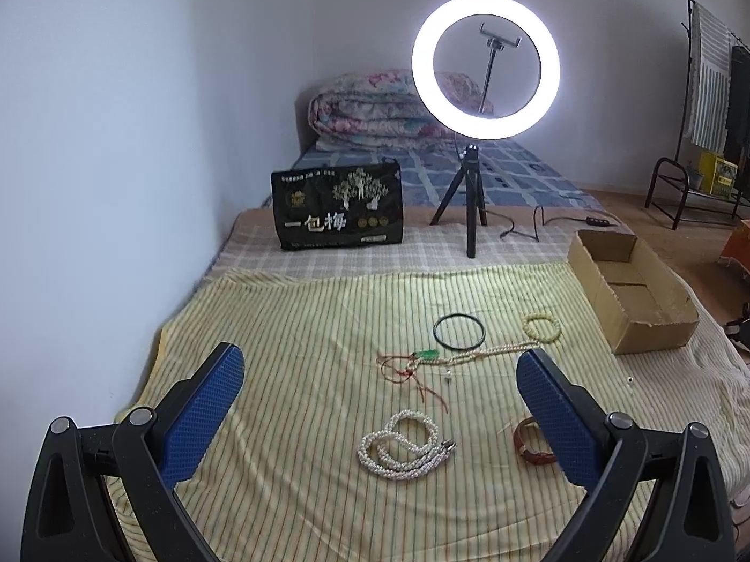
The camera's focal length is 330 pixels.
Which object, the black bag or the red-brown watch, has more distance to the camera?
The black bag
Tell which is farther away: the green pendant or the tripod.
The tripod
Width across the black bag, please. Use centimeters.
14.7 centimetres
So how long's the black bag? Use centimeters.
23.7 centimetres
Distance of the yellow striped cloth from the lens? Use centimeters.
43.5 centimetres
